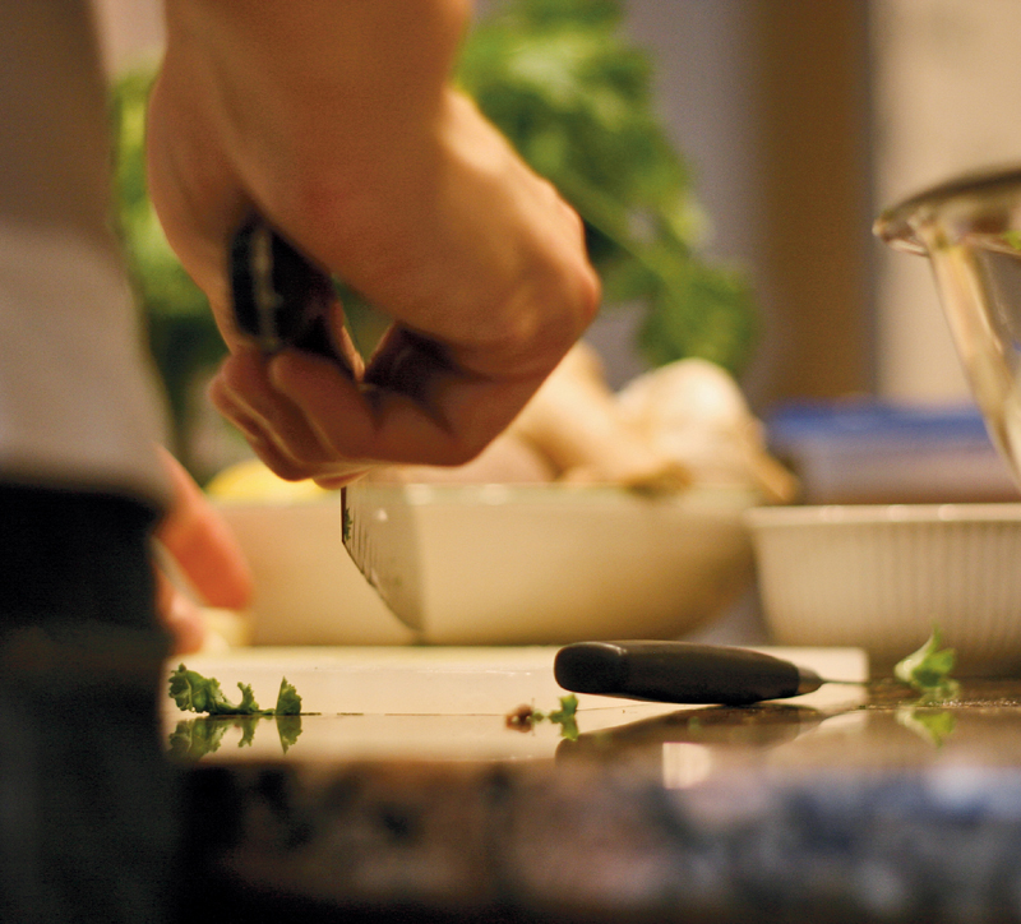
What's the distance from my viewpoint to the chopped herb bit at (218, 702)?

about 60.6 centimetres

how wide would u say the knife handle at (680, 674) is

about 2.2 centimetres

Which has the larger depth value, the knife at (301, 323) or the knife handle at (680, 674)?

the knife handle

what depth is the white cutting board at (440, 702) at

about 62.4 centimetres

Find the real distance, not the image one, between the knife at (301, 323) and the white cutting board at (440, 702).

about 17.4 centimetres

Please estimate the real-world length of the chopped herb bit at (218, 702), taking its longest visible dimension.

about 4.8 centimetres

